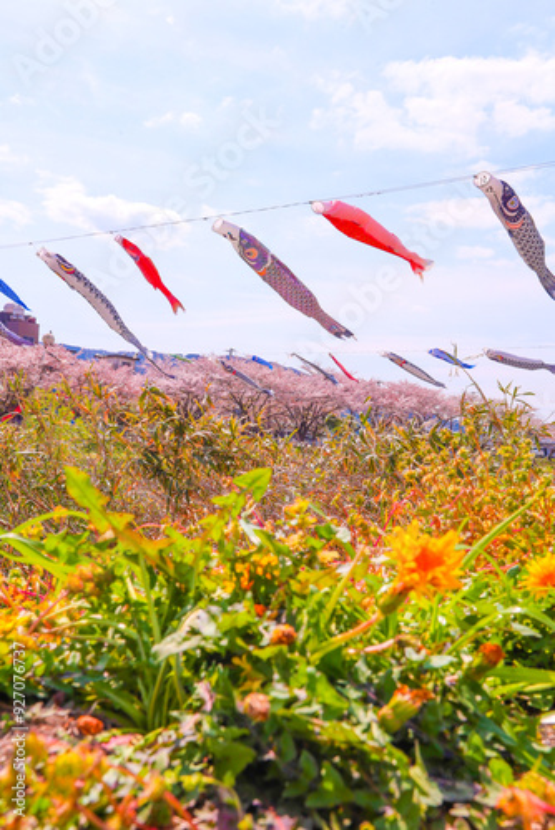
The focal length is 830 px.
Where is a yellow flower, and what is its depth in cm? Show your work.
Position in the image: (424, 560)
Edge pixels: (386, 538), (459, 581)
Span in the image = sqrt((459 - 386)^2 + (581 - 538)^2) = 85 px
Physical span ≈ 4.3 cm
Depth = focal length * physical span / span in the image = 830 * 4.3 / 85 = 42.0 cm
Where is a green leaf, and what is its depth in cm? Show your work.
Position in the image: (499, 530)
Edge pixels: (462, 563), (547, 485)
Span in the image = sqrt((547 - 462)^2 + (563 - 485)^2) = 115 px
Physical span ≈ 6.3 cm
Depth = focal length * physical span / span in the image = 830 * 6.3 / 115 = 45.5 cm
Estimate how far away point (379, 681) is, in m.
0.420
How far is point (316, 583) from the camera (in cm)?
43.7
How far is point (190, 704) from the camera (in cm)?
42.1
